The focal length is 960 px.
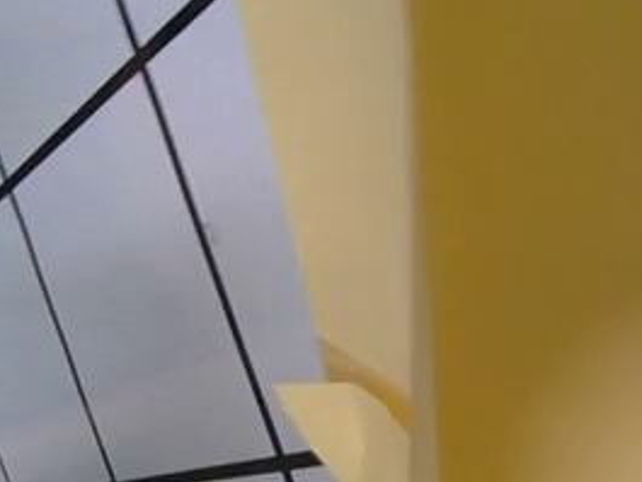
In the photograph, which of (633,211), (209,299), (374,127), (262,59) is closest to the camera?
(633,211)

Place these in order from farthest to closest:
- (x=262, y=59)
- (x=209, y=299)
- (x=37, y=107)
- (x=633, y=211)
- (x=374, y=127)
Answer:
(x=37, y=107), (x=209, y=299), (x=262, y=59), (x=374, y=127), (x=633, y=211)

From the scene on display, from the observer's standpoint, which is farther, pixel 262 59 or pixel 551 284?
pixel 262 59

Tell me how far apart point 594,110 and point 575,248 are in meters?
0.019

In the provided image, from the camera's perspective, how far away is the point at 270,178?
203 millimetres

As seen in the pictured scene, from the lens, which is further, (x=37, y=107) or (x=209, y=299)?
(x=37, y=107)

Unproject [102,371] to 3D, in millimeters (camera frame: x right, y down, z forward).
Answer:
(-64, 39, 290)

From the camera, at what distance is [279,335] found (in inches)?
8.39

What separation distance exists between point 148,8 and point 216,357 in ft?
0.271

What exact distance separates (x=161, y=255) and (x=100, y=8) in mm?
61

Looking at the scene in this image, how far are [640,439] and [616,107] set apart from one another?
0.047 metres

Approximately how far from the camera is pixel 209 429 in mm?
249

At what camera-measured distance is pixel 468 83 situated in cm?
13.9

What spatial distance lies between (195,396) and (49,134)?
0.087m

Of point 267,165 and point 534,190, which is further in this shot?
point 267,165

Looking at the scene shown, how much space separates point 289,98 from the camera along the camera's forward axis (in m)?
0.190

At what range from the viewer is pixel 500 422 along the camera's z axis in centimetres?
14.2

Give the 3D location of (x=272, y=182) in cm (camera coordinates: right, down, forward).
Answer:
(-1.0, -1.2, 20.2)

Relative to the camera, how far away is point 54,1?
0.259 m

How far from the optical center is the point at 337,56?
0.577 feet

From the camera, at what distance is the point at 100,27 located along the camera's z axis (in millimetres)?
243

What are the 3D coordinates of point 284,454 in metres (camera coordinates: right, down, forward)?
(-0.008, 0.050, 0.224)

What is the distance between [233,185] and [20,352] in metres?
0.159
